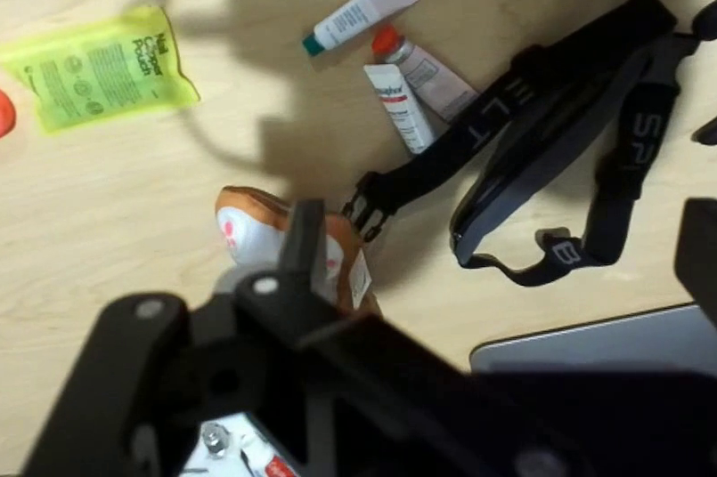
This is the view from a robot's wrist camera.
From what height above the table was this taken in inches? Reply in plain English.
The lens's height over the table is 14.2 inches.
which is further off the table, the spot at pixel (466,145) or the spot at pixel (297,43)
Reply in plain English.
Of the spot at pixel (466,145) and the spot at pixel (297,43), the spot at pixel (466,145) is higher.
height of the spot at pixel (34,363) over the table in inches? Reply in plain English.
The spot at pixel (34,363) is 0.0 inches above the table.
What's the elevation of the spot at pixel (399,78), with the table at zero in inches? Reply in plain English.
Relative to the table, the height of the spot at pixel (399,78) is 0.8 inches.
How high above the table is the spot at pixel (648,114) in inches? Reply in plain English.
The spot at pixel (648,114) is 0.6 inches above the table.
